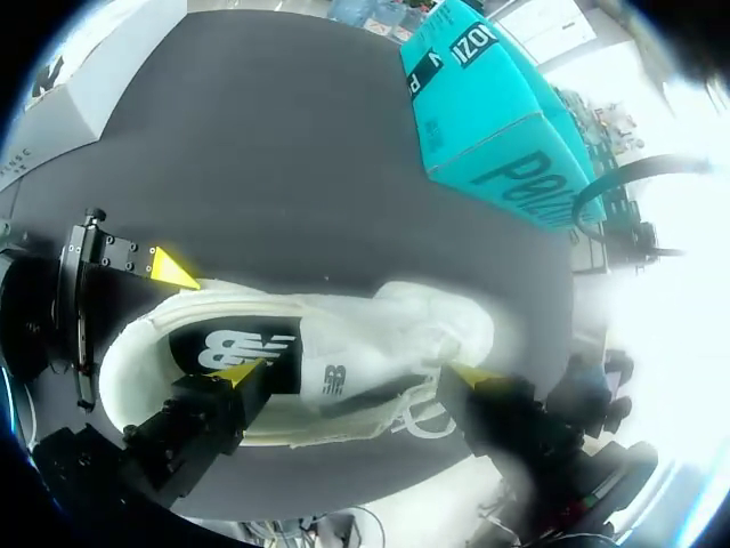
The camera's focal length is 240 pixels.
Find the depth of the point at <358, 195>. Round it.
22 centimetres.
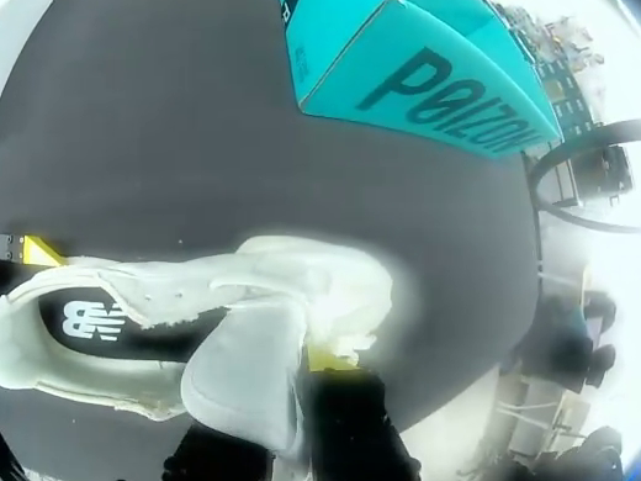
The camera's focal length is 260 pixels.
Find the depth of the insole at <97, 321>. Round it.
12 centimetres.
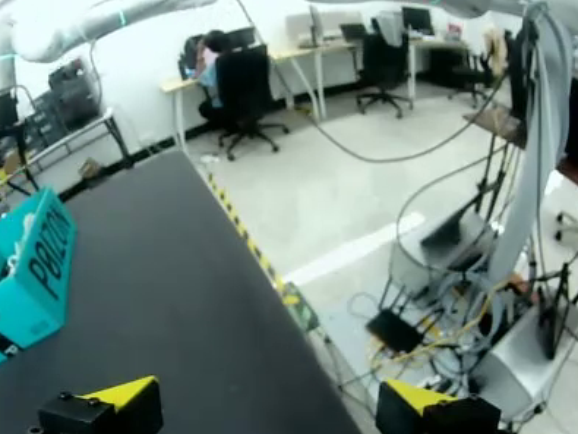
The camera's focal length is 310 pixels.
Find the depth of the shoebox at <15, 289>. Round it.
37 centimetres.
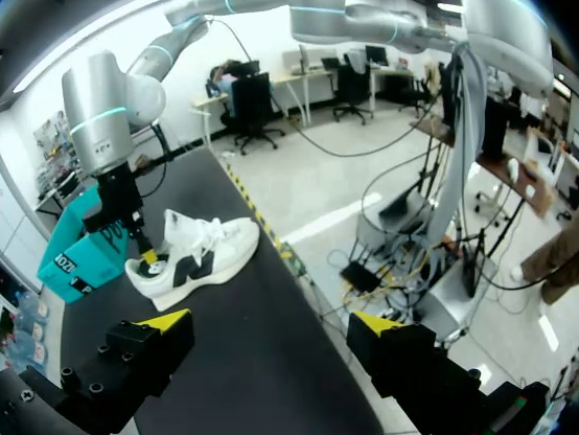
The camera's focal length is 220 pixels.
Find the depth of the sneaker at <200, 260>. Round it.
39 centimetres.
